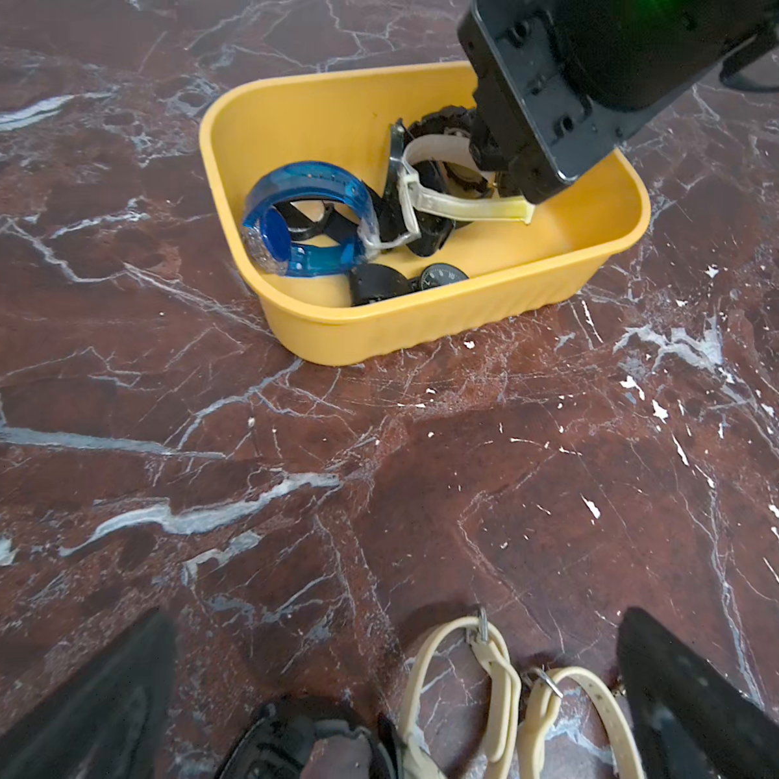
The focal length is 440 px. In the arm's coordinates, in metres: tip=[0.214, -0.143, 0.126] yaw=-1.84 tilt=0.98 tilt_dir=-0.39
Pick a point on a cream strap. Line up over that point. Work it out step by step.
Cream strap: pixel (547, 696)
Spot straight below the gripper: (354, 640)
Offset right in the image ≈ 0.081 m
Offset up in the image ≈ -0.020 m
Image right, in the arm's axes = (cos(yaw), sin(yaw)) = (cos(-1.84), sin(-1.84)) = (-0.266, -0.964)
Image up, in the arm's axes = (-sin(yaw), cos(yaw)) = (0.964, -0.266)
Move = offset right * image right + offset up * image up = 0.081 * (-0.266, -0.964) + (-0.020) * (0.964, -0.266) = (-0.041, -0.073) m
Target = tip + move = (0.214, -0.143) + (-0.041, -0.073) = (0.173, -0.216) m
Distance to move = sqrt((-0.041)^2 + (-0.073)^2) = 0.084 m
Lined up before the move (within 0.02 m)? 0.084 >= 0.02, so no
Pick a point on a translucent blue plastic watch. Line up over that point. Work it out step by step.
Translucent blue plastic watch: pixel (300, 180)
Spot straight below the gripper: (354, 640)
Offset right in the image ≈ -0.042 m
Offset up in the image ≈ 0.192 m
Image right, in the arm's axes = (cos(yaw), sin(yaw)) = (cos(-1.84), sin(-1.84)) = (-0.266, -0.964)
Image up, in the arm's axes = (-sin(yaw), cos(yaw)) = (0.964, -0.266)
Move = offset right * image right + offset up * image up = -0.042 * (-0.266, -0.964) + 0.192 * (0.964, -0.266) = (0.196, -0.011) m
Target = tip + move = (0.214, -0.143) + (0.196, -0.011) = (0.410, -0.154) m
Distance to move = sqrt(0.196^2 + (-0.011)^2) = 0.196 m
Lined up before the move (within 0.02 m)? 0.196 >= 0.02, so no
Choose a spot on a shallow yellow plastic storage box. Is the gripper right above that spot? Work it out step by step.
Shallow yellow plastic storage box: pixel (322, 117)
Spot straight below the gripper: (354, 640)
Offset right in the image ≈ -0.037 m
Offset up in the image ≈ 0.275 m
Image right, in the arm's axes = (cos(yaw), sin(yaw)) = (cos(-1.84), sin(-1.84)) = (-0.266, -0.964)
Image up, in the arm's axes = (-sin(yaw), cos(yaw)) = (0.964, -0.266)
Move = offset right * image right + offset up * image up = -0.037 * (-0.266, -0.964) + 0.275 * (0.964, -0.266) = (0.275, -0.037) m
Target = tip + move = (0.214, -0.143) + (0.275, -0.037) = (0.489, -0.180) m
Distance to move = sqrt(0.275^2 + (-0.037)^2) = 0.277 m
Lined up (within 0.02 m)? 0.277 >= 0.02, so no
